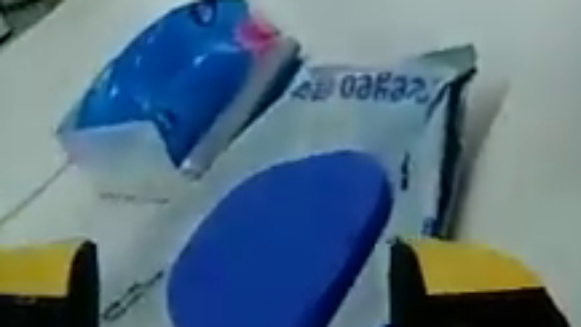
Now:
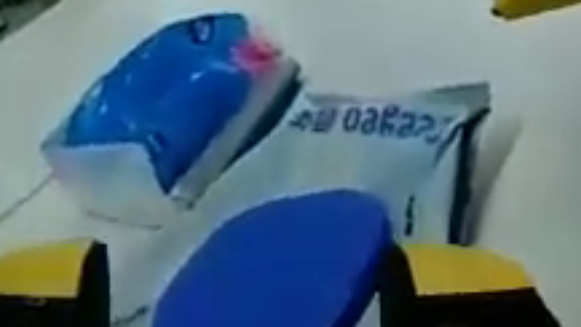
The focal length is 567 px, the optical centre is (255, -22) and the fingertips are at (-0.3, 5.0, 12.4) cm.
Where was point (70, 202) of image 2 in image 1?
[87, 184]
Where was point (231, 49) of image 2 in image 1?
[233, 30]
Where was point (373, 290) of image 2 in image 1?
[373, 245]
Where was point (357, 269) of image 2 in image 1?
[357, 226]
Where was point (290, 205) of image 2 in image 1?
[293, 168]
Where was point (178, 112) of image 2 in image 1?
[185, 93]
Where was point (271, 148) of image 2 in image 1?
[274, 119]
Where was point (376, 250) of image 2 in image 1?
[375, 207]
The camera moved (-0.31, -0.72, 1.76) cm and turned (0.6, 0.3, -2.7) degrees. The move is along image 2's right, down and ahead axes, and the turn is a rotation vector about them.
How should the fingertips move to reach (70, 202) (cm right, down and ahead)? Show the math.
Same point in image 1: (87, 184)
Lens distortion: too large to triangulate
Depth by eye ≈ 34.4 cm
Right of the camera ≈ -12.4 cm
Down from the camera ≈ 14.9 cm
From the fingertips = (right, down, depth) − fingertips = (-12.4, 14.9, 34.4) − (-0.3, 5.0, 12.4) = (-12.1, 9.9, 22.0) cm
Between the fingers? no
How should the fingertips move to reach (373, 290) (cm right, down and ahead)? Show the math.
Same point in image 1: (373, 245)
Lens distortion: too large to triangulate
Depth by eye ≈ 17.7 cm
Right of the camera ≈ 4.2 cm
Down from the camera ≈ 11.1 cm
From the fingertips = (right, down, depth) − fingertips = (4.2, 11.1, 17.7) − (-0.3, 5.0, 12.4) = (4.5, 6.1, 5.3) cm
Between the fingers? no
